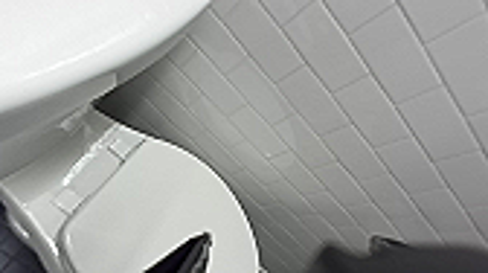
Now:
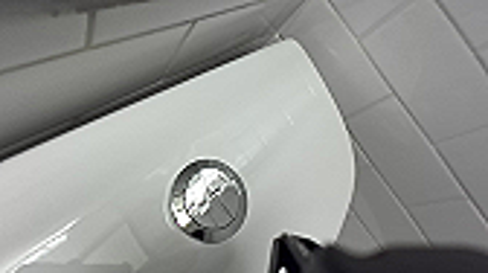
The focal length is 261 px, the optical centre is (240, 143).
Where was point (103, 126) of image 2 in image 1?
out of view
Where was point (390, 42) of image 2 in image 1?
out of view
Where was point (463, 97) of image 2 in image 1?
out of view
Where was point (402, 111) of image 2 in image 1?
out of view
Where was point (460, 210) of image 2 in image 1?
[318, 15]
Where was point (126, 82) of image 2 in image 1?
out of view
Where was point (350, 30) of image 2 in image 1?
out of view
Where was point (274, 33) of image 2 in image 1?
out of view
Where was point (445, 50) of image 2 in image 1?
out of view
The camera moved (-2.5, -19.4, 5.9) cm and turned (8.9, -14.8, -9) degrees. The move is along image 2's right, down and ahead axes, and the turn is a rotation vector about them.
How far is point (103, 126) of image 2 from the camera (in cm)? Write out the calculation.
Same point in image 1: out of view, so can't triangulate
Estimated depth ≈ 18.8 cm
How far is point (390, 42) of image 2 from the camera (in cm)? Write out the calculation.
Same point in image 1: out of view, so can't triangulate
Estimated depth ≈ 29.2 cm
